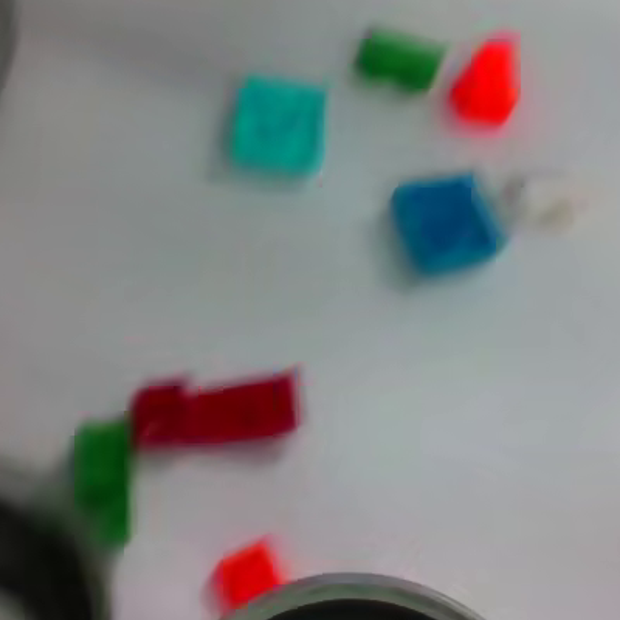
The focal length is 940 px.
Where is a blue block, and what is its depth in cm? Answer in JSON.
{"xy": [451, 230], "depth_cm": 32.4}
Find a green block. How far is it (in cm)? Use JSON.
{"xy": [400, 59], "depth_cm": 36.0}
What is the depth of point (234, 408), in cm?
27.7
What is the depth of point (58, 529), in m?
0.23
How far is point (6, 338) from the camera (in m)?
0.28
